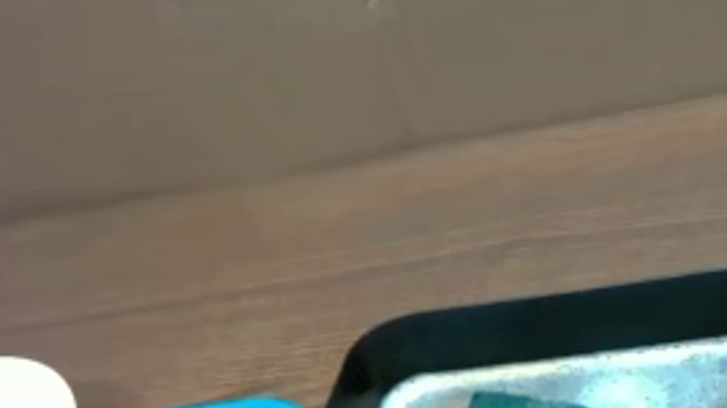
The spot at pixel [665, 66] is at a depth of 57.5cm.
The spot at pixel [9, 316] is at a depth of 62.3cm.
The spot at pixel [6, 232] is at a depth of 76.7cm.
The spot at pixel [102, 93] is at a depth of 70.1cm.
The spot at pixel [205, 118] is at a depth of 68.9cm.
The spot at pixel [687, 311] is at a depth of 34.9cm.
